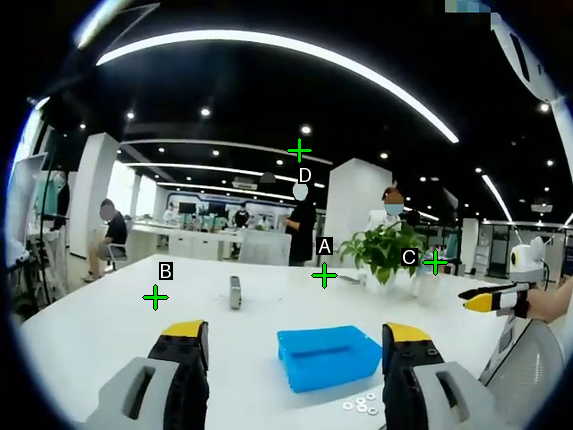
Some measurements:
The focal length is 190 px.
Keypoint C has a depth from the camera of 667 mm.
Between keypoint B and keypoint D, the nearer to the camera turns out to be keypoint B.
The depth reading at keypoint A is 1066 mm.
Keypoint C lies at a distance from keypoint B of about 1055 mm.
